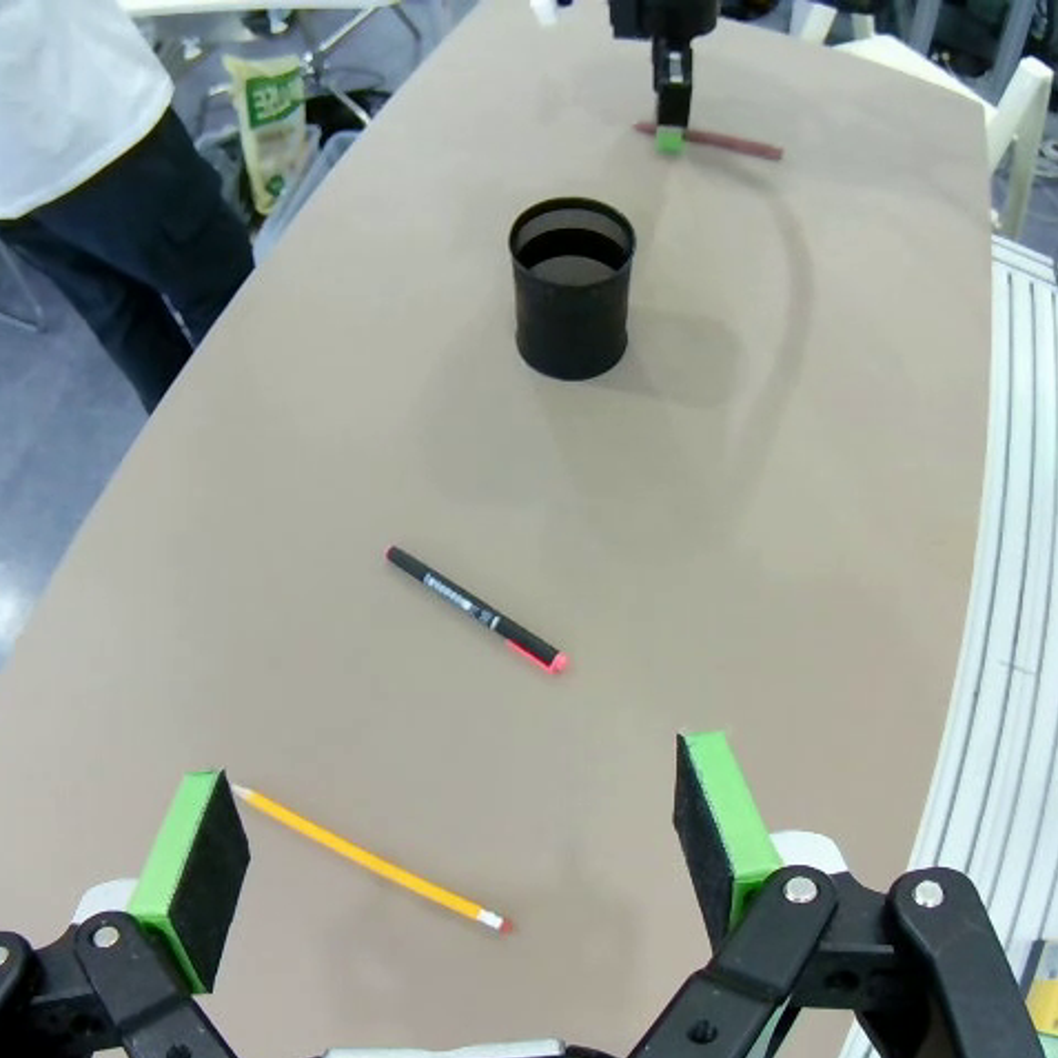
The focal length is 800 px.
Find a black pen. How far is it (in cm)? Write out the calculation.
Position in the image: (522, 642)
Edge pixels: (387, 550), (562, 667)
Size in the image = sqrt((562 - 387)^2 + (667 - 550)^2) = 211 px
Actual size ≈ 13.4 cm
Distance = focal length * actual size / size in the image = 800 * 13.4 / 211 = 50.8 cm
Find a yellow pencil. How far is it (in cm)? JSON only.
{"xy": [360, 855], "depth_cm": 43.7}
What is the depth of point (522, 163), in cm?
66.8
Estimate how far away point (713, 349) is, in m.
0.560
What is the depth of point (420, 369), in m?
0.582
